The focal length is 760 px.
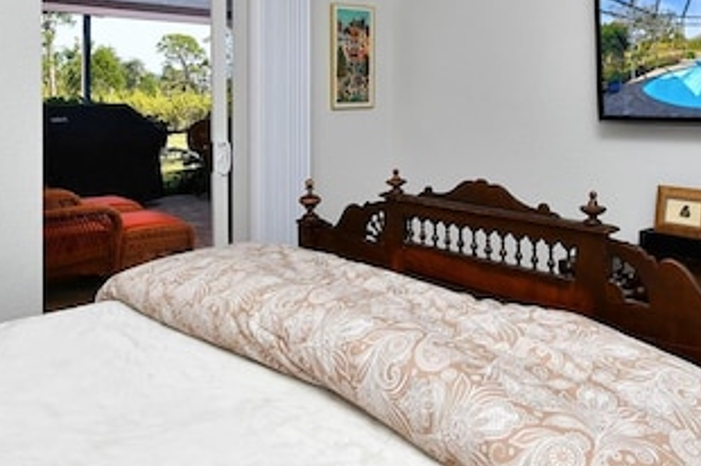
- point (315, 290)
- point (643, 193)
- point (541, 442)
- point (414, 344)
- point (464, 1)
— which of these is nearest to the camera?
point (541, 442)

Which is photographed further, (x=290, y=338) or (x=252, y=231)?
(x=252, y=231)

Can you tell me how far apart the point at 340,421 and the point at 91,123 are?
14.0ft

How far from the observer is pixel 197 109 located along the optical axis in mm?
4917

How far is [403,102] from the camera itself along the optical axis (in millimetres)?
3956

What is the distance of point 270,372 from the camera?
1585 millimetres

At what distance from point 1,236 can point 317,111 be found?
157cm

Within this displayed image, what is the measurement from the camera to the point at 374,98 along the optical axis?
393 cm

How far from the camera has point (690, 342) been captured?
1.59 metres

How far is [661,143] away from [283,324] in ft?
6.58

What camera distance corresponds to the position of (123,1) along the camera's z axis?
523 centimetres

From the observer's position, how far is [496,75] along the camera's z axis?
11.4ft

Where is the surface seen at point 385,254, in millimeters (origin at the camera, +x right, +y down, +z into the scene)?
(110, 61, 2392)

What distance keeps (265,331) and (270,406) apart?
0.19m

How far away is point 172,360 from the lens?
5.45ft

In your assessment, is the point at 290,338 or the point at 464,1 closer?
the point at 290,338

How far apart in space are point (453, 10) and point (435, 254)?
1820 millimetres

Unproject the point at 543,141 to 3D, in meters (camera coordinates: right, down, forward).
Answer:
(0.85, -0.41, 3.32)

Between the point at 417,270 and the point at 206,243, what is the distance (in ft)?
7.22

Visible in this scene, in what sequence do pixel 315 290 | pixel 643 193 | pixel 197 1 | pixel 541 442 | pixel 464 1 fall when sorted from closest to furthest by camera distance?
pixel 541 442
pixel 315 290
pixel 643 193
pixel 464 1
pixel 197 1

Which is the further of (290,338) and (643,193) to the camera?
(643,193)

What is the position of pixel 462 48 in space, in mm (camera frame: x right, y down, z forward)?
(546, -903, 3611)

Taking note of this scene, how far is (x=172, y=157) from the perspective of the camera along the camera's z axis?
5134 millimetres
